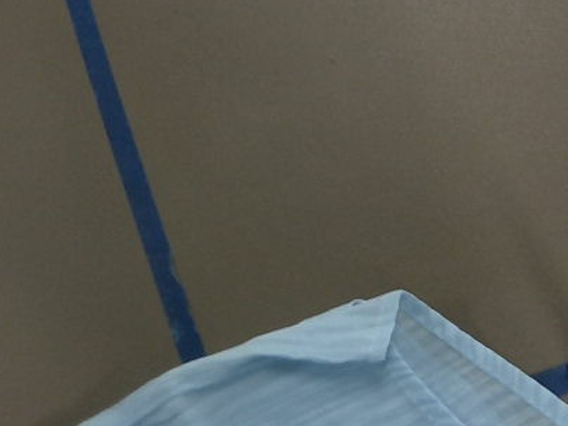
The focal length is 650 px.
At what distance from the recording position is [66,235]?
262mm

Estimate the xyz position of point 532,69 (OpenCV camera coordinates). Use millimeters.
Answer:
(91, -53, 229)

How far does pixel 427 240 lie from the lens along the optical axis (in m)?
0.23

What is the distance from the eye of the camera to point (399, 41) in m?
0.24

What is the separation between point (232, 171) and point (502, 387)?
125 mm

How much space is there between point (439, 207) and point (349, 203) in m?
0.03

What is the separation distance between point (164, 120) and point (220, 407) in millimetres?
112

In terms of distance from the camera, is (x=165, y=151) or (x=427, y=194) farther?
(x=165, y=151)

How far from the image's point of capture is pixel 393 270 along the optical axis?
232 mm

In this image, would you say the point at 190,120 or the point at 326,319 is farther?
the point at 190,120

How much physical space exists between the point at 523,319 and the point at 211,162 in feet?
0.42

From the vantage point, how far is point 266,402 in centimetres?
23.1

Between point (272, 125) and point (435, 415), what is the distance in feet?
0.40

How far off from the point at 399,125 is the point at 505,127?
39 millimetres

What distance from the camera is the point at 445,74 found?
0.24 meters

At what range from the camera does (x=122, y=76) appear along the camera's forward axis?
0.871 feet

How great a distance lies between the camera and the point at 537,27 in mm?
230

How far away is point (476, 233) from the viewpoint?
0.23 meters

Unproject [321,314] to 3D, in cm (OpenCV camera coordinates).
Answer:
(1.4, 3.7, 23.5)

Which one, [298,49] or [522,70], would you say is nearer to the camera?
[522,70]

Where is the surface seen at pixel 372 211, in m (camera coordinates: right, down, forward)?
(0.033, -0.001, 0.236)
